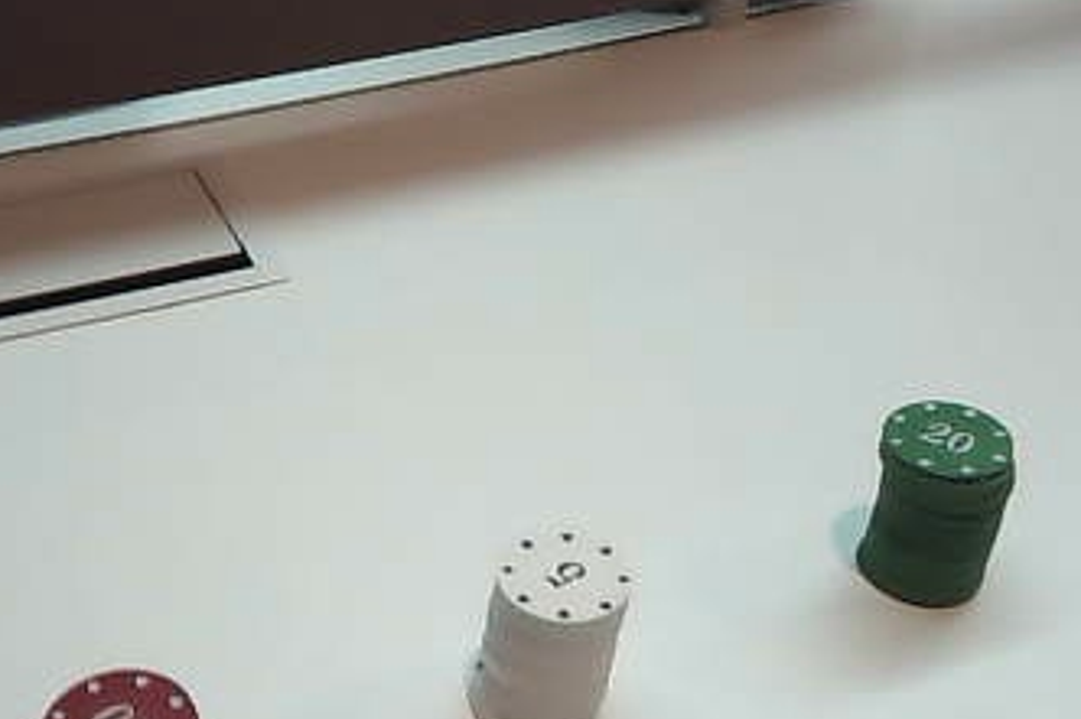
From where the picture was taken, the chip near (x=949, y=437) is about 0.456 m away.
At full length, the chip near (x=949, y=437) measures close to 0.064 m.
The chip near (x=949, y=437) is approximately 0.038 m in width.
